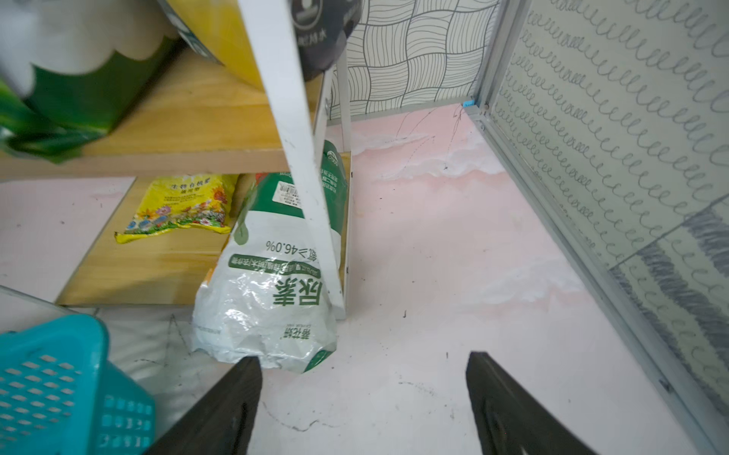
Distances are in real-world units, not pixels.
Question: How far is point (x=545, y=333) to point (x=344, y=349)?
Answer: 198 mm

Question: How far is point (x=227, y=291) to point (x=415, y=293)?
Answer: 186 mm

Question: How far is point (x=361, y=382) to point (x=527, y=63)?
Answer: 476 mm

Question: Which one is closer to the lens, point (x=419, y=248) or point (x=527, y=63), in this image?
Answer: Point (x=419, y=248)

